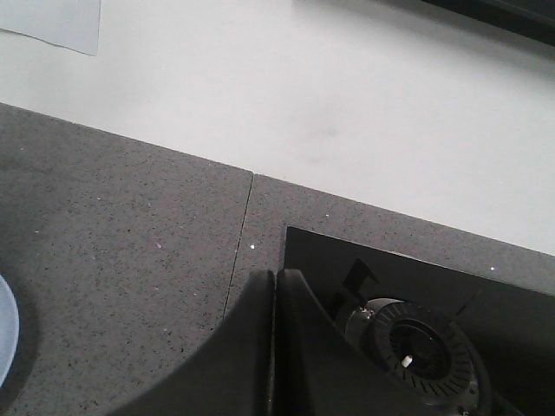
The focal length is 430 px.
**What's the 3D distance the spot at pixel (192, 68) to the spot at pixel (246, 146), in cm? Leave out the unit.**
13.1

**Given the spot at pixel (66, 363) and the spot at pixel (42, 56), return the one closer to the camera.**
spot at pixel (66, 363)

**How much distance separates the camera from the spot at pixel (452, 263), in cm? Leave out the unit.**
60.8

**Depth of the spot at pixel (246, 146) from the viewer, in cm? Leave out the unit.**
62.0

**At what distance from the camera does the spot at pixel (192, 68) appear, in cm? Leave out the unit.**
55.1

**So how far away from us is the spot at pixel (351, 146) in this picture, in cm? Leave out the unit.**
60.4

**What distance separates the spot at pixel (358, 222) from the camera, in cm? Leave out the unit.**
62.3

